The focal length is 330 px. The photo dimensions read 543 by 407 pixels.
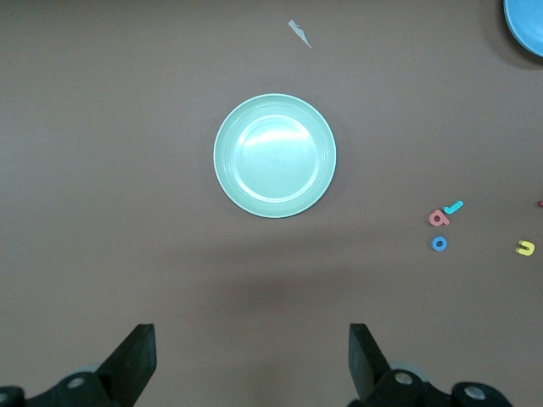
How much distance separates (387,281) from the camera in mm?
574

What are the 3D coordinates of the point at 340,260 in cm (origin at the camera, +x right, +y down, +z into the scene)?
(11.6, 9.3, 57.1)

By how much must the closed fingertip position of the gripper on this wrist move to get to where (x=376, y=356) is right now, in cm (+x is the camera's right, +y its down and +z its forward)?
(4.7, -0.8, -4.6)

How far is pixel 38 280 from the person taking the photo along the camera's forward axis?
0.590 metres

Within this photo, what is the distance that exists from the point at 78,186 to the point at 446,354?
0.718 meters

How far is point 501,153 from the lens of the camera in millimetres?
541

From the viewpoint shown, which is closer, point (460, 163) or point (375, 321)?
point (460, 163)

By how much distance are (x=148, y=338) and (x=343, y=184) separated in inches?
18.00

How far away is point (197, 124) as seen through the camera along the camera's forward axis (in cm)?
54.8

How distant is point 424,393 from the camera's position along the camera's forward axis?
0.323 feet

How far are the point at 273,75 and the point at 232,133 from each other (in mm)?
116

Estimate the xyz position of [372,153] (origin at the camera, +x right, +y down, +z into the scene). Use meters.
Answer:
(0.165, -0.089, 0.547)

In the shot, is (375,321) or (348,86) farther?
(375,321)

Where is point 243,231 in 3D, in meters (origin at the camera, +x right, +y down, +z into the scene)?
(-0.052, 0.042, 0.569)

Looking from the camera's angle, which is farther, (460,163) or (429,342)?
(429,342)

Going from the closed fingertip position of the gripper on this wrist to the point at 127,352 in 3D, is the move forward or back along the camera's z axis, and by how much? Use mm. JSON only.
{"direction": "back", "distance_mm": 41}

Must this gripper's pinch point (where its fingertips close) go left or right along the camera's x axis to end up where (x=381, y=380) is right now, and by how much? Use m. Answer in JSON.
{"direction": "right", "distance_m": 0.046}

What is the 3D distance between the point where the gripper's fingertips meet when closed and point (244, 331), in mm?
459

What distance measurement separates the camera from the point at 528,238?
0.559m

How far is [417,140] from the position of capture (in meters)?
0.542

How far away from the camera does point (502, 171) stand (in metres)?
0.545

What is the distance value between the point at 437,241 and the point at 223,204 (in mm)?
371

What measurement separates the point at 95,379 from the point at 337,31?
0.560 meters

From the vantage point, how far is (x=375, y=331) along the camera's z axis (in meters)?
0.585

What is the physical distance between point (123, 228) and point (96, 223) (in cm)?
4.9
